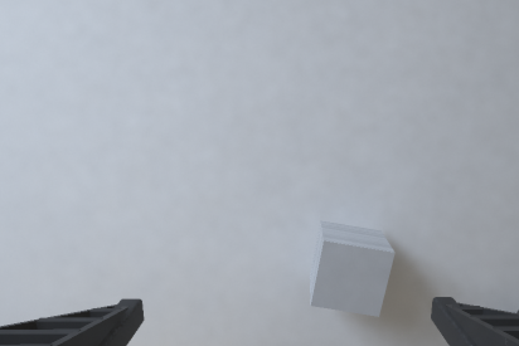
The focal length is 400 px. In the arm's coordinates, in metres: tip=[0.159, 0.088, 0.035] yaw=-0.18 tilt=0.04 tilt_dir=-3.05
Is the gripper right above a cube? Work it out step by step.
Cube: pixel (350, 268)
Spot straight below the gripper: (292, 257)
Gap right in the picture ≈ 0.022 m
Gap up in the picture ≈ 0.006 m, after correcting for the viewing angle (in raw pixels, the point is below the landing spot)
Picture right, in the arm's axes = (cos(yaw), sin(yaw)) = (cos(-0.18), sin(-0.18)) = (0.984, -0.179)
Picture up, in the arm's axes = (-sin(yaw), cos(yaw)) = (0.179, 0.984)
Move = gap right · picture right + gap up · picture up = 0.022 · (0.984, -0.179) + 0.006 · (0.179, 0.984) = (0.023, 0.002) m
Goal = tip + move = (0.159, 0.088) + (0.023, 0.002) = (0.182, 0.090) m
Length of the move = √(0.023² + 0.002²) = 0.023 m
Lined up (within 0.02 m)? 0.023 ≥ 0.02, so no
